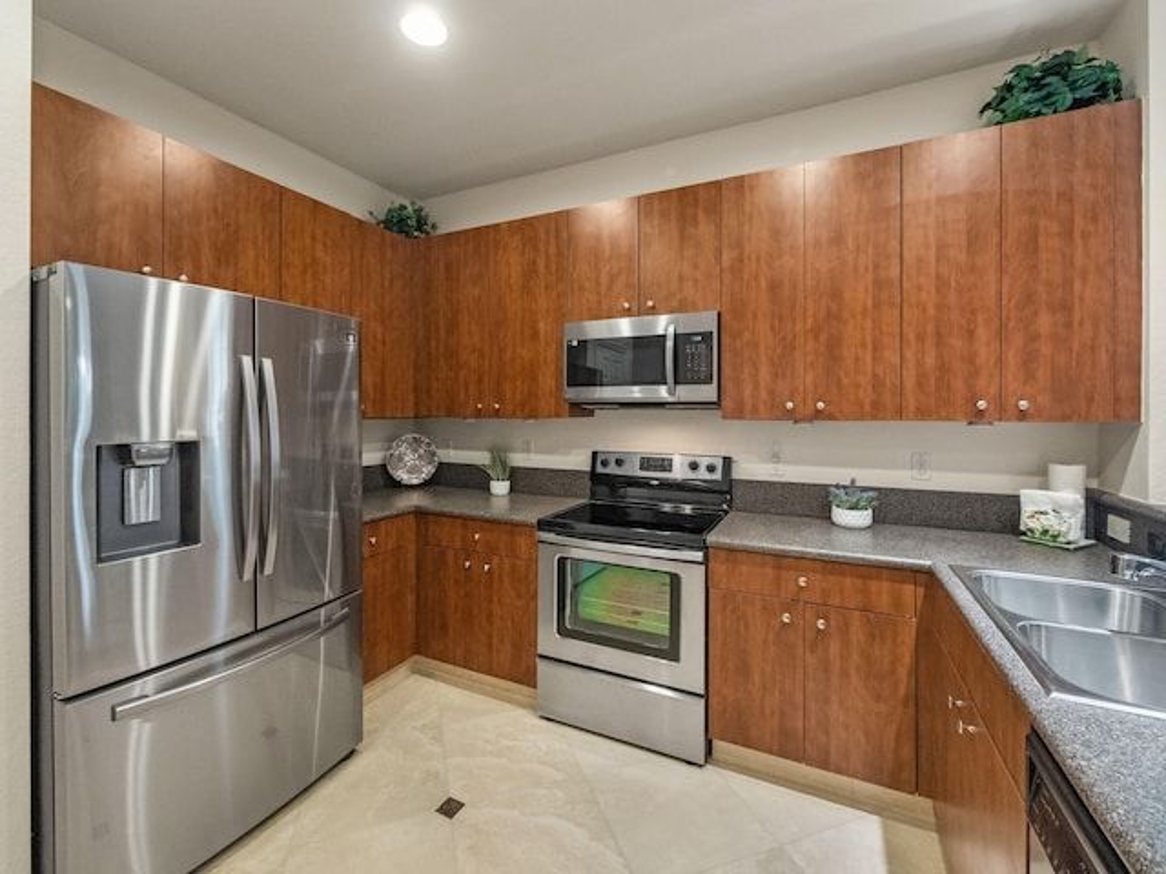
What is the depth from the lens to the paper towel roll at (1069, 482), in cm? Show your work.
Opposite edges: (1047, 480), (1086, 480)
Real size parallel to the image plane ≈ 14.4 cm
Size in pixels = 1086 - 1047 = 39 px
Focal length ≈ 530 px
Distance = focal length * real size / size in pixels = 530 * 14.4 / 39 = 195.7 cm
